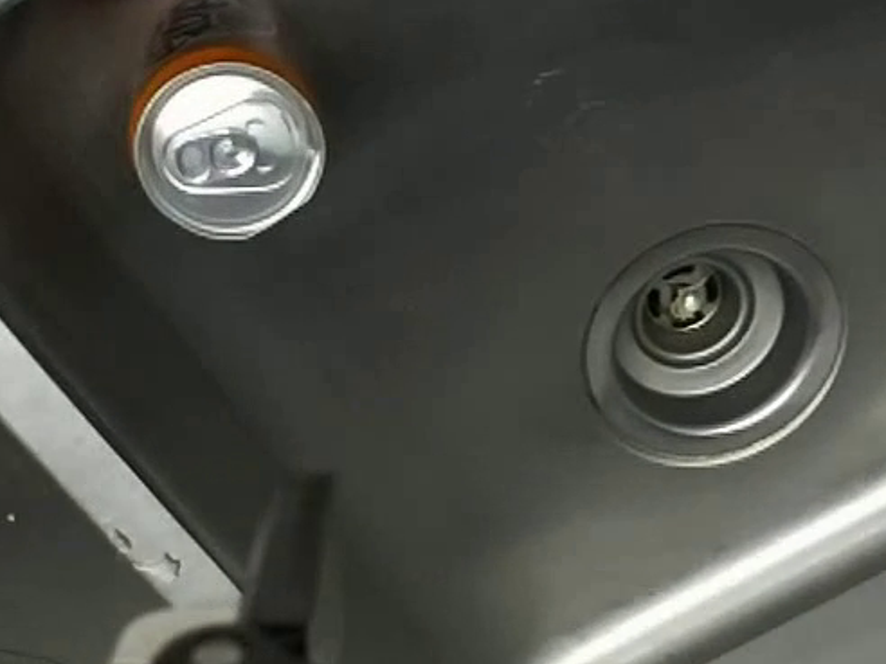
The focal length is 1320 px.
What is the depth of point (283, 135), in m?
0.38
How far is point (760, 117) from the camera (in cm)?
51.3
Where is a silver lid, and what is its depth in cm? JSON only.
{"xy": [227, 146], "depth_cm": 37.8}
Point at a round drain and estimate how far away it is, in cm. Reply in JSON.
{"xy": [715, 317], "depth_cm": 57.4}
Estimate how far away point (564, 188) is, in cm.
51.5
